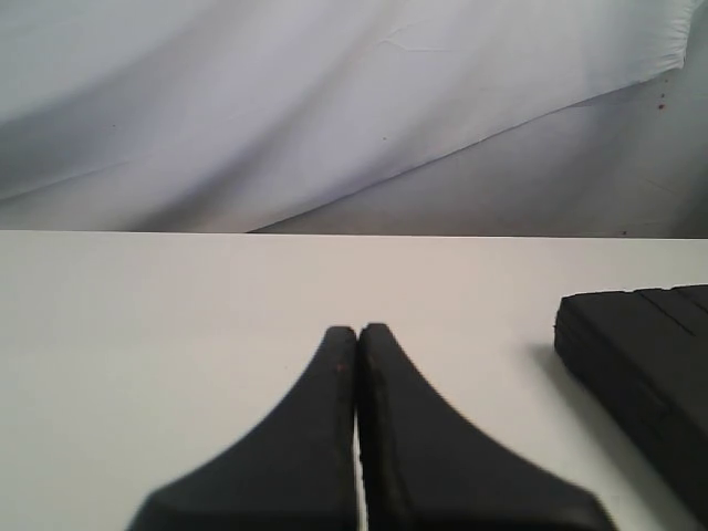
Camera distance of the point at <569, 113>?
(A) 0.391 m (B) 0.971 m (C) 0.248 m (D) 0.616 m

B

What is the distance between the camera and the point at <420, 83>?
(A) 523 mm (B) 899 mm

B

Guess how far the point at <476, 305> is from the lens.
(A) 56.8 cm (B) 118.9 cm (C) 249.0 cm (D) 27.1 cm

A

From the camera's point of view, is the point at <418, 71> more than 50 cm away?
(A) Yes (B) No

A

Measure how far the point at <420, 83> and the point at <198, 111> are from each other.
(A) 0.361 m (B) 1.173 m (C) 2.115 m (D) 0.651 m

A

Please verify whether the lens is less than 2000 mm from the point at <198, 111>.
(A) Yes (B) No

A

